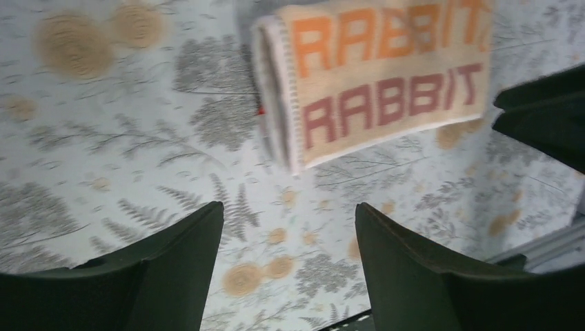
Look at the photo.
Only counting the approach direction, the towel at column 372, row 67 is forward of the fingertip plane by 15.3 centimeters.
Aligning the TCP with the towel at column 372, row 67 requires a shift to the right.
